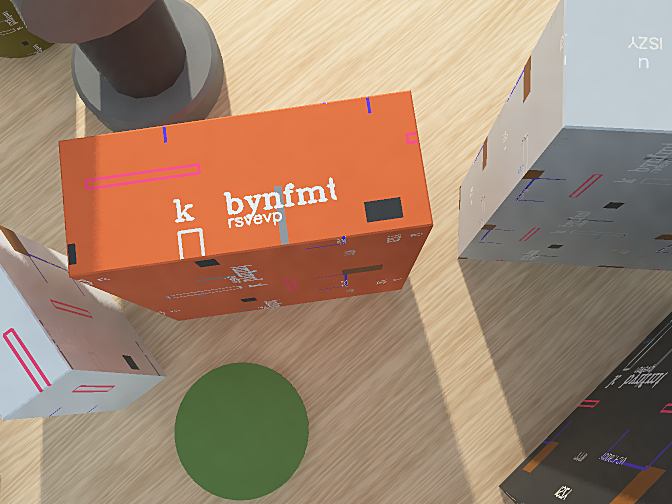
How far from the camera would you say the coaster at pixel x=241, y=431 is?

53.3 centimeters

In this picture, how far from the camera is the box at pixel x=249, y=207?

33.9 centimeters

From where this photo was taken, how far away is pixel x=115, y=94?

54.6 centimeters

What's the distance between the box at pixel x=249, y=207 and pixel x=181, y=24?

27.0 centimeters

